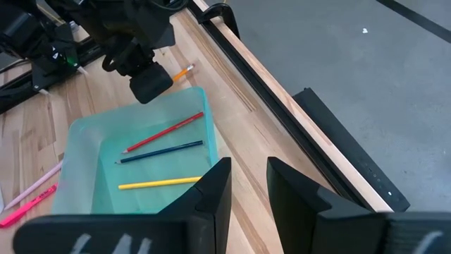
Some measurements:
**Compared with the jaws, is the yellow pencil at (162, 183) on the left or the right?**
left

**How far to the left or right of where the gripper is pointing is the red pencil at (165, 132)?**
left 13.4 cm

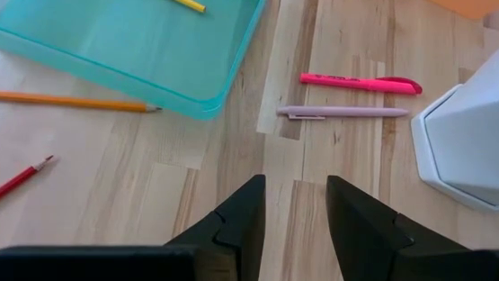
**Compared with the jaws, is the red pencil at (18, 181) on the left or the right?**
left

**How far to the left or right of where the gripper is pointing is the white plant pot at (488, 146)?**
right 14.9 cm

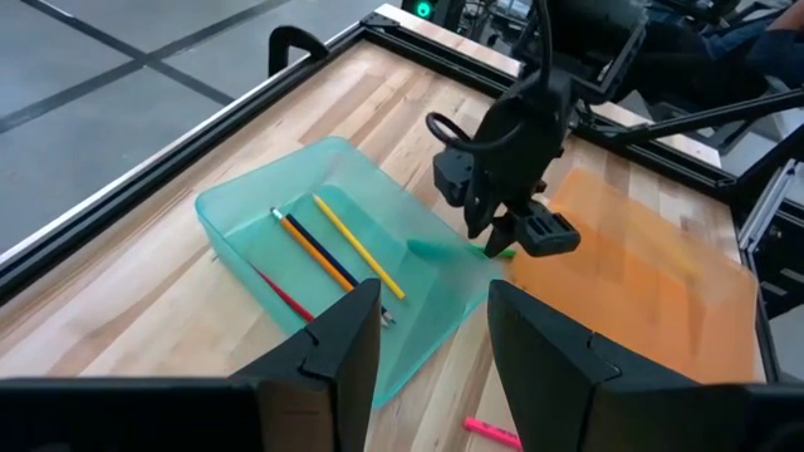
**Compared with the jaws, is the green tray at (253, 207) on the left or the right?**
left

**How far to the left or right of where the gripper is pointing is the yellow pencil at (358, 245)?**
left 6.4 cm

